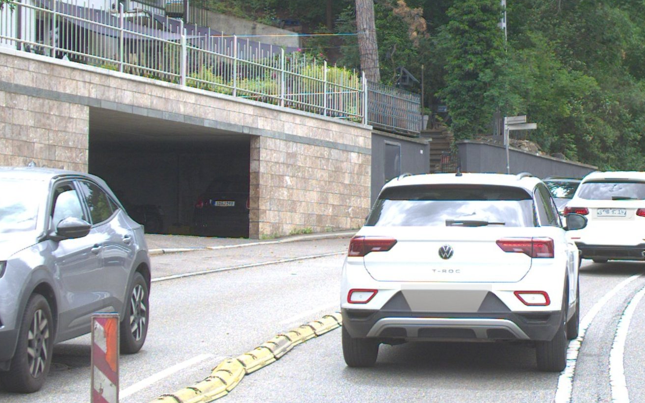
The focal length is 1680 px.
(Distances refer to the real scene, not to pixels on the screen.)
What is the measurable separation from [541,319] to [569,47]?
40.1 meters

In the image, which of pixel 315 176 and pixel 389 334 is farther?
pixel 315 176

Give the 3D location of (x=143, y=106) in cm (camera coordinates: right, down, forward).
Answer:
(-324, -171, 3052)

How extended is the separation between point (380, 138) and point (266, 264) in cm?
1314

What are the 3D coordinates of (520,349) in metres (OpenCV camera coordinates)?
(1.51, 1.12, 12.80)

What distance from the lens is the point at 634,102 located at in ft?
182

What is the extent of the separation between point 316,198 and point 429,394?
2488 centimetres

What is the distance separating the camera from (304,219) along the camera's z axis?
119ft

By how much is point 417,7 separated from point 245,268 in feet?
59.3

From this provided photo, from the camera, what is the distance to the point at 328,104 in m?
37.7

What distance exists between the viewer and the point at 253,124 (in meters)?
34.3

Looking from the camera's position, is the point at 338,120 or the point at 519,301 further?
the point at 338,120

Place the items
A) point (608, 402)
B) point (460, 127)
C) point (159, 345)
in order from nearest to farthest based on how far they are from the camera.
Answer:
1. point (608, 402)
2. point (159, 345)
3. point (460, 127)

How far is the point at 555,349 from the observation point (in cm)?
1245

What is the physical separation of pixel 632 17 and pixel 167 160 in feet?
92.9

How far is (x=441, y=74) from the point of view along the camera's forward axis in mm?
53448

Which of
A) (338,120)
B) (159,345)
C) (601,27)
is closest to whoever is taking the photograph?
(159,345)

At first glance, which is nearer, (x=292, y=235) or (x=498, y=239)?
(x=498, y=239)

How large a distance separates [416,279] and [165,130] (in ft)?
75.8

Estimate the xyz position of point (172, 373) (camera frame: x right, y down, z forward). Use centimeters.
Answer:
(-114, 130, 1282)

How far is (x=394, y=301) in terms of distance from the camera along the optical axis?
12.3 metres

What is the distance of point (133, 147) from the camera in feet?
136

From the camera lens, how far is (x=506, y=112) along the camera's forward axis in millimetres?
50880
